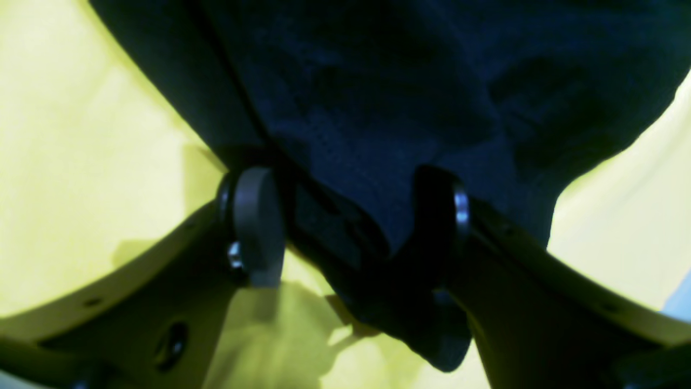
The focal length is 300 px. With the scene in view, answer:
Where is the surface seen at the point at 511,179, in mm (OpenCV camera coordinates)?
(74, -7, 132)

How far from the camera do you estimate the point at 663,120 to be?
18.0cm

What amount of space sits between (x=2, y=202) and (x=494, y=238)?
150 mm

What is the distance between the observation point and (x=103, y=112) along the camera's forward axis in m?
0.097

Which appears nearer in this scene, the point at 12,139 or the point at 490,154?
the point at 12,139

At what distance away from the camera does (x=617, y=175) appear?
18.2cm

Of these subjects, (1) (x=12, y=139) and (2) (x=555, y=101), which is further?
(2) (x=555, y=101)

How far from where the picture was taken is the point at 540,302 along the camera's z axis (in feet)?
0.198

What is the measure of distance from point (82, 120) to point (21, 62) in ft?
0.068

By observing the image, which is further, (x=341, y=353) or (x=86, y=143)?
(x=341, y=353)

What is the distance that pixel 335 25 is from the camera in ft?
0.322

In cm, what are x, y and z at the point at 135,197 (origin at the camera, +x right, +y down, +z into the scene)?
(-7.7, 0.1, 10.8)

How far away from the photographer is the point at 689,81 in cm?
17.6

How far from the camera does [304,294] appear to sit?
13.1cm

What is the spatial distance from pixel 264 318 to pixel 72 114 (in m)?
0.103

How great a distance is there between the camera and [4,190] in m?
0.093

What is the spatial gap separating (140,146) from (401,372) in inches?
6.88

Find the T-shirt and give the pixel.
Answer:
[405,80]
